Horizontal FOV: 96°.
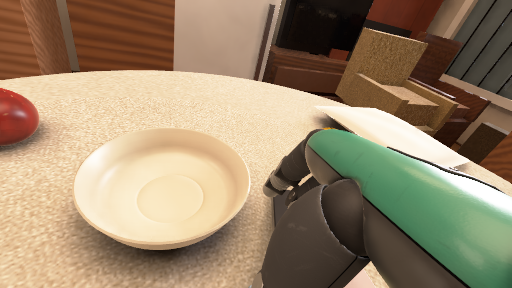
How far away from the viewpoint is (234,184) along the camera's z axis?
33.3 cm

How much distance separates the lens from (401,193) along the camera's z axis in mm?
74

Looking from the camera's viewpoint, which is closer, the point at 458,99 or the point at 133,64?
the point at 133,64

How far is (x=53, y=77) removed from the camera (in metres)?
0.523

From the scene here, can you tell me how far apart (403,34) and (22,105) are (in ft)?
10.482

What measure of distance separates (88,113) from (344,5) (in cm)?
237.4

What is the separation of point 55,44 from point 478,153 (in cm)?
285.1

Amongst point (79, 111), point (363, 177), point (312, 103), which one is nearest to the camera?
point (363, 177)

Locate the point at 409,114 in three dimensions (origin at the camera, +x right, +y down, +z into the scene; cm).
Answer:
(110.7, -21.3, 167.5)

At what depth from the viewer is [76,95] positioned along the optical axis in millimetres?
481

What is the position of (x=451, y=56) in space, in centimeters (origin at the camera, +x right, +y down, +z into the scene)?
(193.7, -86.7, 230.0)

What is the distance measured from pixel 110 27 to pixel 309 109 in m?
0.928

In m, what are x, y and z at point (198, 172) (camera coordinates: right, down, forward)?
(-0.089, 0.044, 0.359)

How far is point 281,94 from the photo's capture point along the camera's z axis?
75.0cm

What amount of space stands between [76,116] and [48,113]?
0.043 m

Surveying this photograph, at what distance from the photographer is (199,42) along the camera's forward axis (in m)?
1.521

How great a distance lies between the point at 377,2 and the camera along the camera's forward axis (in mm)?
2249

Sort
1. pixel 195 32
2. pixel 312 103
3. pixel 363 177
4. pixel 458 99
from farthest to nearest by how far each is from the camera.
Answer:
pixel 458 99
pixel 195 32
pixel 312 103
pixel 363 177

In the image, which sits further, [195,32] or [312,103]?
[195,32]

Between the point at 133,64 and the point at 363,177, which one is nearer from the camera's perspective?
the point at 363,177

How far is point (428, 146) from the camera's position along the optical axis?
0.552 meters

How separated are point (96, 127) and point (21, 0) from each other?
1.236m

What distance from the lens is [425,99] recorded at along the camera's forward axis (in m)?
1.806
